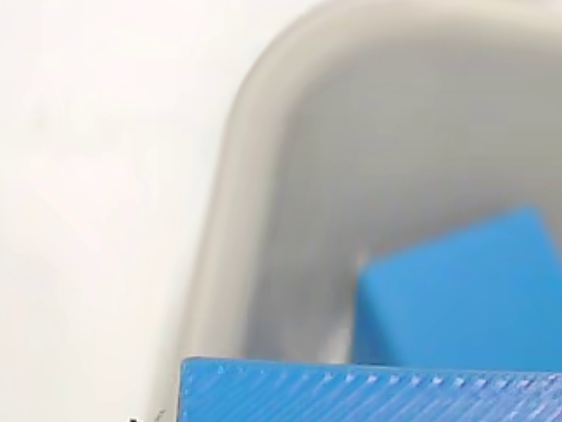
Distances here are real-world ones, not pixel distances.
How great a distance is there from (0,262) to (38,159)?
1.42 inches

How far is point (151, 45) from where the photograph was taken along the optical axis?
1.233 ft

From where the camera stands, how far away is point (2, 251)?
334mm

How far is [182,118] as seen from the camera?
14.16 inches

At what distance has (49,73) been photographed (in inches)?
14.57

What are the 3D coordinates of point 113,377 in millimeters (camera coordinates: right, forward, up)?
(-45, 313, -44)

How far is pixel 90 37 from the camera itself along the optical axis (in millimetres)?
378

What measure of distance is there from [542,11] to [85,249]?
15.7 cm

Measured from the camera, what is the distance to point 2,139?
14.01 inches

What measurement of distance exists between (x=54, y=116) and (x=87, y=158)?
20 millimetres

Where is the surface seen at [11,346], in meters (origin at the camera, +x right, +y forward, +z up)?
(-0.074, 0.318, -0.037)

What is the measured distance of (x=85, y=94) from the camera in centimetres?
36.5

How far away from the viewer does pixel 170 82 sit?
0.368 m

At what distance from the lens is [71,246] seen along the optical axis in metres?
0.336

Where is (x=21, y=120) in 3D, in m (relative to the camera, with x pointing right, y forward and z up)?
(-0.080, 0.360, 0.028)

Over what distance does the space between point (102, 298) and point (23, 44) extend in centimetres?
10.0
